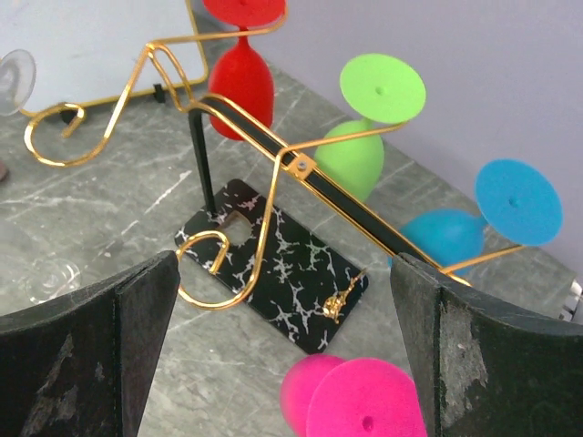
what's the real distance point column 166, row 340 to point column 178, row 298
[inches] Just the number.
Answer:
2.2
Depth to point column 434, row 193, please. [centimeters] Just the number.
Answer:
61.6
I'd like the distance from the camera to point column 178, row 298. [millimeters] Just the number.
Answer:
495
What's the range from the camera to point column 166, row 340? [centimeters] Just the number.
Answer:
47.2
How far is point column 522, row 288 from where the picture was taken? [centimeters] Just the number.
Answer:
56.6
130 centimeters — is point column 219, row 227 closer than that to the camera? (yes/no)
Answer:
Yes.
